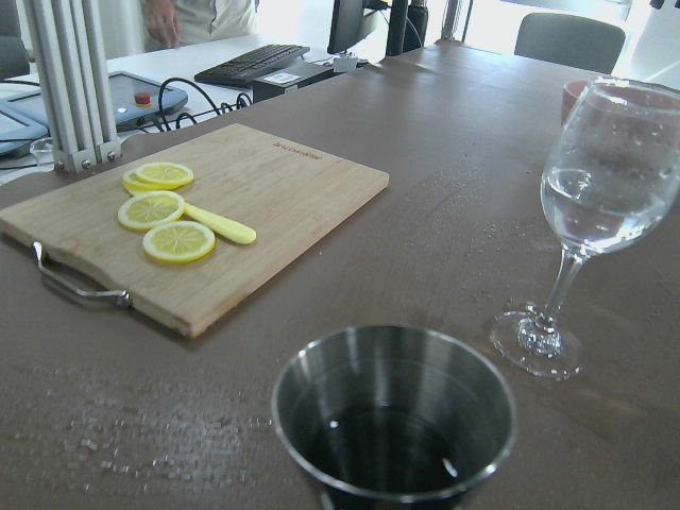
Depth of the surface at x=526, y=95 minus depth of the metal cup near x=393, y=415? No need to be exact.
777 mm
Compare the surface at x=257, y=288 with the surface at x=462, y=454: which one is closer to the camera?
The surface at x=462, y=454
how far is it the surface at x=257, y=288 to the metal cup near x=393, y=415
No need to be exact.
199 mm
is the camera less than 400 mm away from the surface at x=574, y=153
Yes or no?
Yes
Relative to the camera, is the surface at x=140, y=393 nearer than the surface at x=409, y=285? Yes or no?
Yes
Range to the surface at x=565, y=221? No need to be exact.
309 mm
Estimate the real-world distance between the surface at x=574, y=153 and the surface at x=526, y=95. No need to be exact.
816 mm
